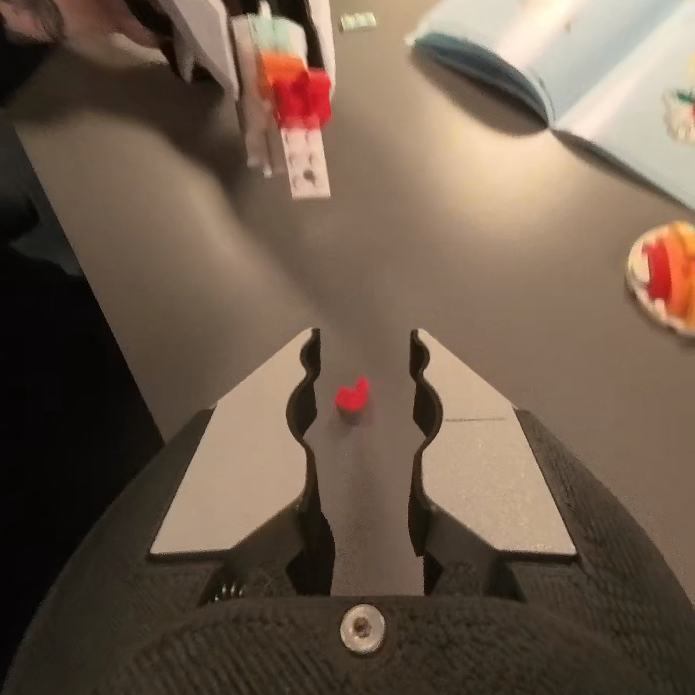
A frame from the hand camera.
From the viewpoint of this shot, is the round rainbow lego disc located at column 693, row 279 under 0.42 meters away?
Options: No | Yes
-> Yes
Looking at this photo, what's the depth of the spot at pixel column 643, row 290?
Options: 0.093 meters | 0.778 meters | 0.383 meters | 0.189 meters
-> 0.189 meters
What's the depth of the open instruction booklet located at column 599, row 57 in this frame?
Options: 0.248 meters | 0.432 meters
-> 0.248 meters
